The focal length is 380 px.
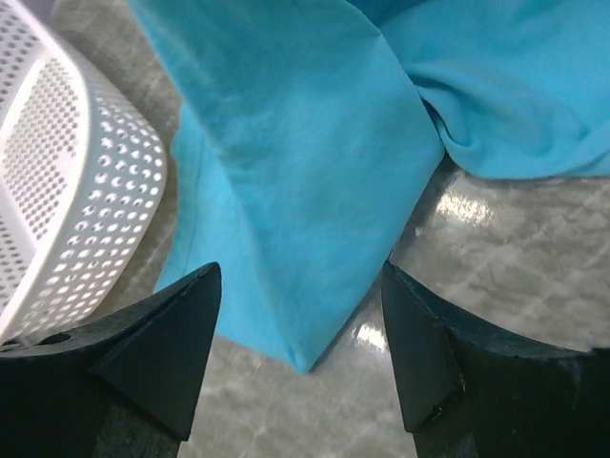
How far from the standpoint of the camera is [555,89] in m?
0.171

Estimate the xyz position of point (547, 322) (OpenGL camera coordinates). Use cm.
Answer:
(10.9, -4.4, -17.2)

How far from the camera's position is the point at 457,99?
171 mm

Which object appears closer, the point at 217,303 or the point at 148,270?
the point at 217,303

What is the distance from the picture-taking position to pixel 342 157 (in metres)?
0.180

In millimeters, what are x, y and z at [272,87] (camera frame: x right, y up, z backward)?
(-19, 66, -176)

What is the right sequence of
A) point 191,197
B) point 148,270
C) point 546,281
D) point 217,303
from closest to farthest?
1. point 217,303
2. point 546,281
3. point 191,197
4. point 148,270

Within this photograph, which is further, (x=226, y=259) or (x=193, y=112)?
(x=226, y=259)

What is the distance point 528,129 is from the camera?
0.570 feet

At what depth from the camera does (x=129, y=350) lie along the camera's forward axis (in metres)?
0.077

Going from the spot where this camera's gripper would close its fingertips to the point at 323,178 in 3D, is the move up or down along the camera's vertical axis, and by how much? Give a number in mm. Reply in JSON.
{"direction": "up", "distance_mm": 43}

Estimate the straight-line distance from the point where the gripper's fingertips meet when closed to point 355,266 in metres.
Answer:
0.056

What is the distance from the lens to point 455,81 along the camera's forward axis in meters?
0.167

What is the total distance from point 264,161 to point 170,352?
0.120 m

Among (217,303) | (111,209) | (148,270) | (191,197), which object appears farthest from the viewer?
(148,270)

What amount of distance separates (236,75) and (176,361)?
130 mm

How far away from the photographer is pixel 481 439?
2.55 inches

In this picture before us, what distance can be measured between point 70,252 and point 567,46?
0.995ft

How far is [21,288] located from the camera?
233 millimetres

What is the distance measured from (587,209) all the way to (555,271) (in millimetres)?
32

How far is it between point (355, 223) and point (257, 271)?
67 mm

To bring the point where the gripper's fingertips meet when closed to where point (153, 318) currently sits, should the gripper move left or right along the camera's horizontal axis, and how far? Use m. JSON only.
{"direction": "left", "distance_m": 0.034}

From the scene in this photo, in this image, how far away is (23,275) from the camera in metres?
0.361

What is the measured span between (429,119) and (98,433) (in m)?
0.165

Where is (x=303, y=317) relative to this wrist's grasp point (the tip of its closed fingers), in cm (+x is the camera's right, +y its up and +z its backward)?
(0.0, -3.2, -6.2)

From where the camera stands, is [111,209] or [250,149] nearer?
[250,149]

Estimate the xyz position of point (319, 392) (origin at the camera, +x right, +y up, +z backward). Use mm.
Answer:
(4, -99, -223)
